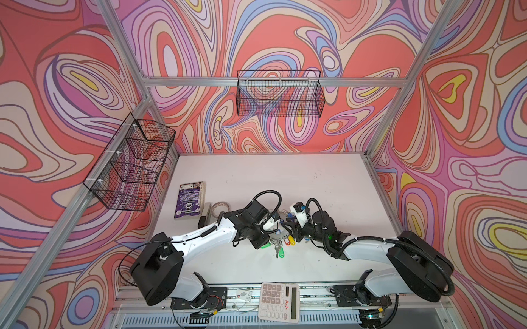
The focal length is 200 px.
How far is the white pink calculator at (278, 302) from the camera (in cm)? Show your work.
Physical span ~ 15.0 cm
Edges: (258, 301), (299, 303)
Span in pixels = sqrt((299 - 258)**2 + (303 - 301)**2) = 41 px
Depth = focal length * physical span / span in pixels = 200 * 15.0 / 41 = 73.2 cm
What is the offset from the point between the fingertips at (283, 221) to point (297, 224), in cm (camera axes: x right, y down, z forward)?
4.2, -0.8, -8.8
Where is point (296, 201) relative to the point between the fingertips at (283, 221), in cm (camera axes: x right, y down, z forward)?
4.2, -9.4, -7.7
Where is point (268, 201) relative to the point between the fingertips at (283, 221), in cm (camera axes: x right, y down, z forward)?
-6.9, -10.5, -13.2
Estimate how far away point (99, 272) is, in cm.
68.0
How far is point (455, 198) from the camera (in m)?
0.706
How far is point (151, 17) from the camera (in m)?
0.747
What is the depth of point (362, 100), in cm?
103.4
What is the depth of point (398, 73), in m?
0.928
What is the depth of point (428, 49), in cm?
81.7
